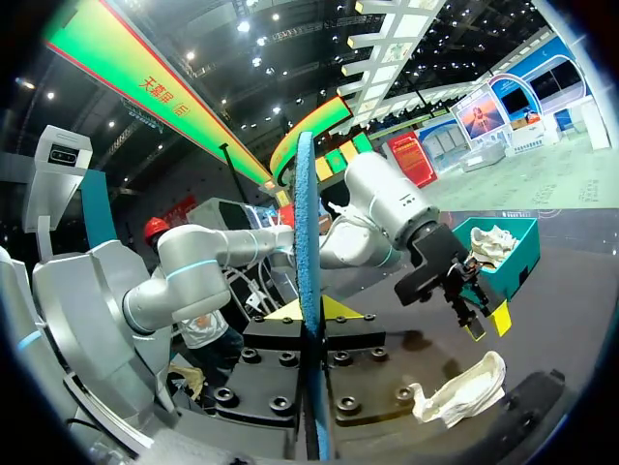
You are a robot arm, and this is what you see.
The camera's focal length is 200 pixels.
Which of the two, the point at <447, 273> or the point at <165, 156>, is further from the camera?
the point at <165, 156>
How far apart are the point at <331, 64> and the point at <185, 104> in real space, point to point?
485.9 centimeters
Relative to the camera, is the point at <422, 311> nearer than the point at <225, 335>?
yes
Work out how much farther the point at <331, 64> lies from the camera than the point at <397, 278> does.
455.1 centimeters
depth from camera for the point at <185, 104>
421.9 centimeters
